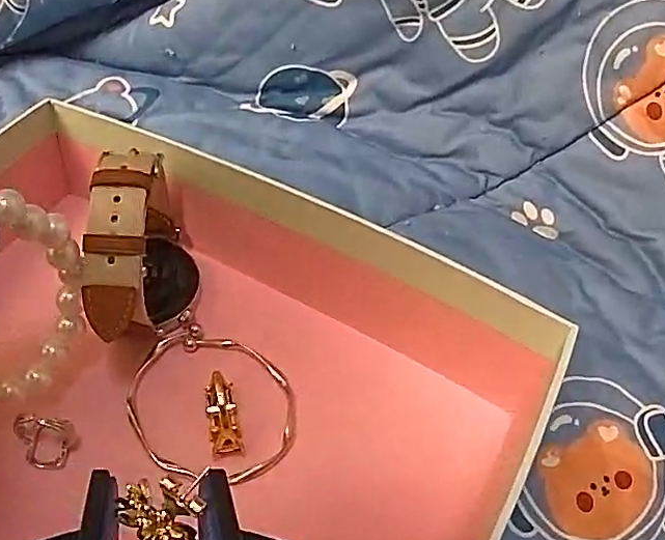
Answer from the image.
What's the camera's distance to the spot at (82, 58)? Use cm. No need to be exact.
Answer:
31
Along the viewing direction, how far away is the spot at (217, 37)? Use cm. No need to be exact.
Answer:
29
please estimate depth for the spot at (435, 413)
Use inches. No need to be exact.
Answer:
8
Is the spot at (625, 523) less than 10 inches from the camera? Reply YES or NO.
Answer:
YES
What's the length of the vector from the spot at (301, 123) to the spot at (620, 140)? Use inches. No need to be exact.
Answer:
6
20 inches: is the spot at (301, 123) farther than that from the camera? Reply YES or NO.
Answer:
NO
